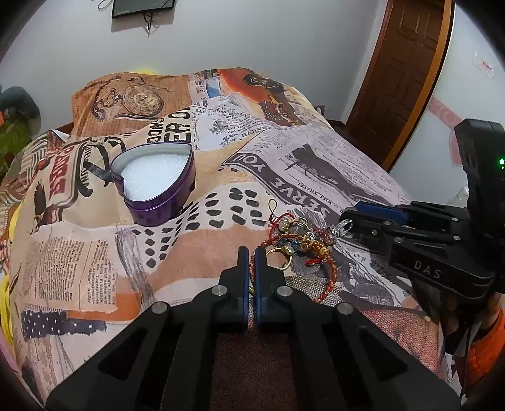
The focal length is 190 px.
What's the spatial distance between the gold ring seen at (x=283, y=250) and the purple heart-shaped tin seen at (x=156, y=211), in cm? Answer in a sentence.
They're about 11.8 centimetres apart.

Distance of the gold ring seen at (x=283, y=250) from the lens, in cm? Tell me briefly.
About 13.5 centimetres from the camera.

